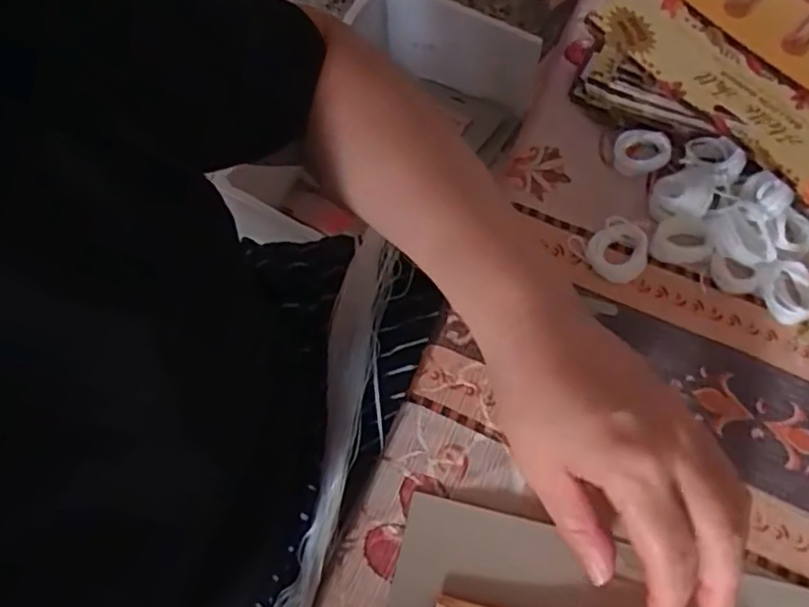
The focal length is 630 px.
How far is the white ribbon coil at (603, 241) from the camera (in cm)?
34.1
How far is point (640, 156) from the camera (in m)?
0.350
